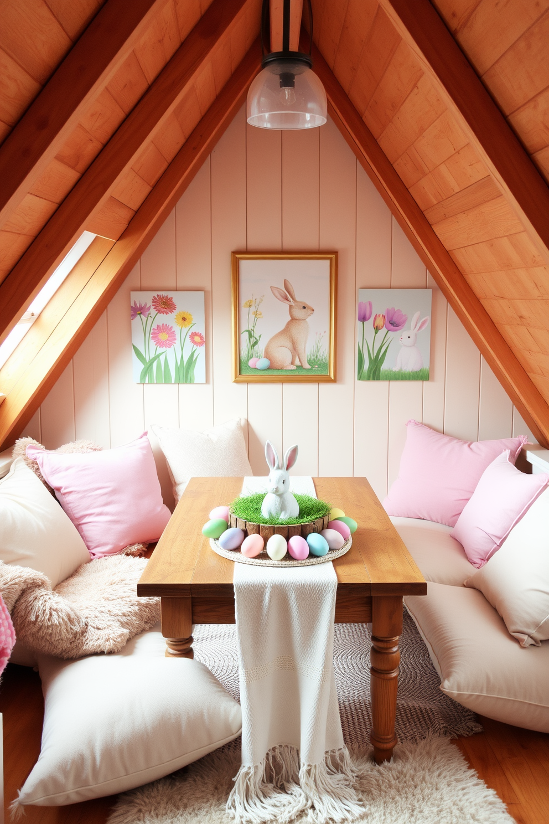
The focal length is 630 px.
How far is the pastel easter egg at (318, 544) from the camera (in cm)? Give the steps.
Opposite edges: (317, 533), (317, 556)
Physical span ≈ 6.8 cm
Apparent span = 556 - 533 = 23 px
Depth = focal length · physical span / apparent span = 630 · 6.8 / 23 = 186.3 cm
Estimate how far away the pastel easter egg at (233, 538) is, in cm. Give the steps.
Opposite edges: (218, 538), (244, 538)
Physical span ≈ 7.7 cm
Apparent span = 244 - 218 = 26 px
Depth = focal length · physical span / apparent span = 630 · 7.7 / 26 = 186.6 cm
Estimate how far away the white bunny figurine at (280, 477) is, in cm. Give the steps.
Opposite edges: (269, 440), (266, 517)
Physical span ≈ 23.3 cm
Apparent span = √((269 - 266)² + (517 - 440)²) = 77 px
Depth = focal length · physical span / apparent span = 630 · 23.3 / 77 = 190.6 cm
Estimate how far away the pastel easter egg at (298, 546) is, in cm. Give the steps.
Opposite edges: (298, 535), (298, 560)
Physical span ≈ 7.2 cm
Apparent span = 560 - 535 = 25 px
Depth = focal length · physical span / apparent span = 630 · 7.2 / 25 = 181.4 cm
